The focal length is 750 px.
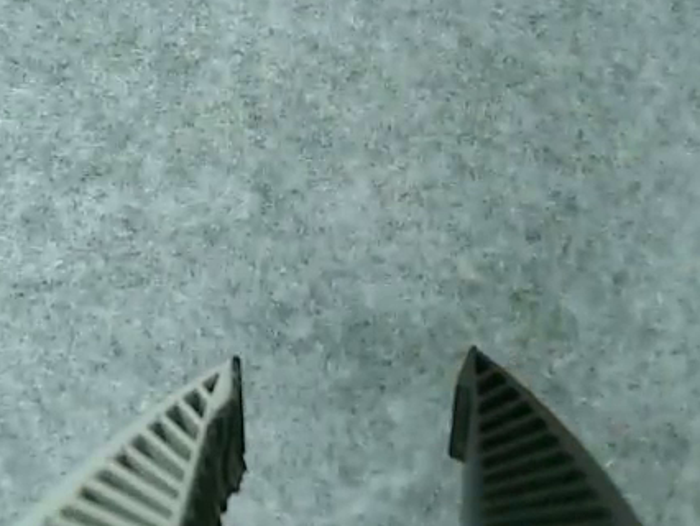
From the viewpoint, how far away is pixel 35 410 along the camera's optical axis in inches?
6.85

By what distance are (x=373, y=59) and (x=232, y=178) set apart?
51mm

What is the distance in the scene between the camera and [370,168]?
198mm

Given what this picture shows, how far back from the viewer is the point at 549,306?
0.20 m

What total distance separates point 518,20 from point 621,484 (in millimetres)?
129

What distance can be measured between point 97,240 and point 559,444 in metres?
0.12

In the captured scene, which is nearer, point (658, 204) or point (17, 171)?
point (17, 171)

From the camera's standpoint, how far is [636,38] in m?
0.22

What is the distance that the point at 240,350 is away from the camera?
0.604 ft

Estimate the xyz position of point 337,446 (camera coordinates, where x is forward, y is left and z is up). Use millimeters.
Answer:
(182, 3, -45)

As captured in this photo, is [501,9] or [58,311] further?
[501,9]

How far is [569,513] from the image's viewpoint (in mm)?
91

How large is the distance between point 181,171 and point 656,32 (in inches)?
5.63

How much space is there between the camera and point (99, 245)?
0.18 metres

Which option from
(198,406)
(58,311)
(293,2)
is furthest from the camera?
(293,2)

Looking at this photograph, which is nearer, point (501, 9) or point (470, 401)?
point (470, 401)

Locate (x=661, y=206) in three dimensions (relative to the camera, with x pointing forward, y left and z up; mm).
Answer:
(217, -87, 16)

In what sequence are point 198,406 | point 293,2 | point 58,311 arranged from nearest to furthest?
1. point 198,406
2. point 58,311
3. point 293,2

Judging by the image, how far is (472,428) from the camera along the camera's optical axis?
11.0 centimetres

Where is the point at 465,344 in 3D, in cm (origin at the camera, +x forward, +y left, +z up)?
(19.5, -3.0, -2.1)

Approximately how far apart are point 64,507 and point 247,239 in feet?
0.34

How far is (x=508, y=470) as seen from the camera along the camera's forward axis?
0.326 ft

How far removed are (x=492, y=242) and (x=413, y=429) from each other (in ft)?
0.18
